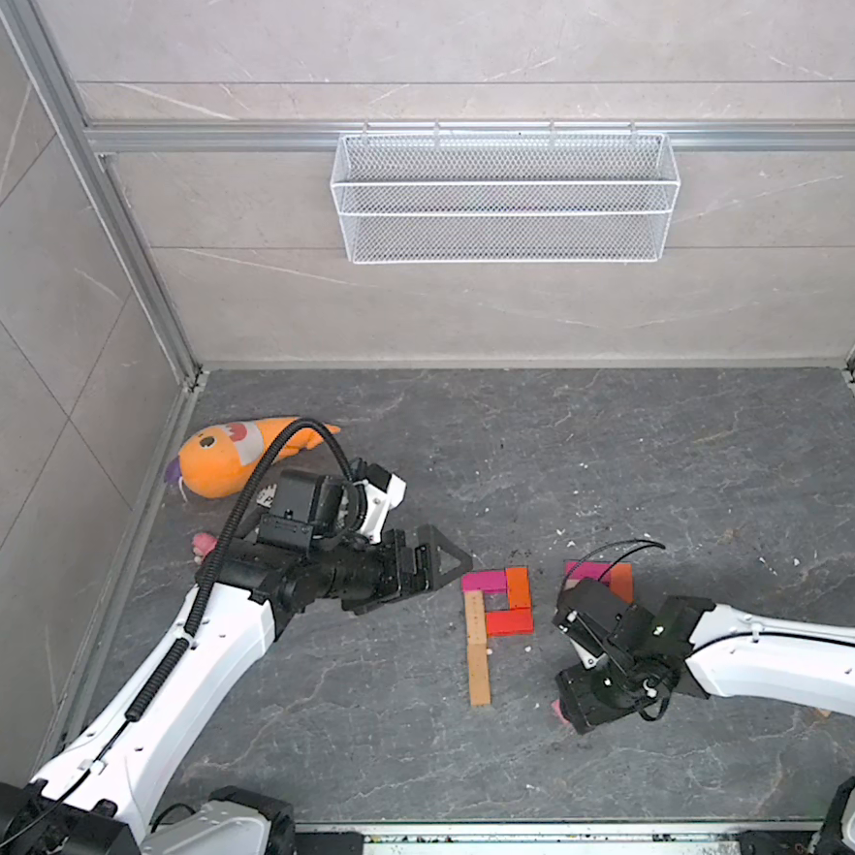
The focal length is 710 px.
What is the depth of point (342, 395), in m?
1.191
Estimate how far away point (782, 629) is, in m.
0.557
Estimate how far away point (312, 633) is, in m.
0.922
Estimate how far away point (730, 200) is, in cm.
103.2
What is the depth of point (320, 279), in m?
1.133
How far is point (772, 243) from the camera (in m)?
1.089
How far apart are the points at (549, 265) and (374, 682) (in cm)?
66.1
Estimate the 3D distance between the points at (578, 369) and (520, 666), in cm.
53.4
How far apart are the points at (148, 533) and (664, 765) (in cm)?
77.7
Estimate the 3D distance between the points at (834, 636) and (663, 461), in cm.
58.5
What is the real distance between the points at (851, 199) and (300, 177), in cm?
79.7
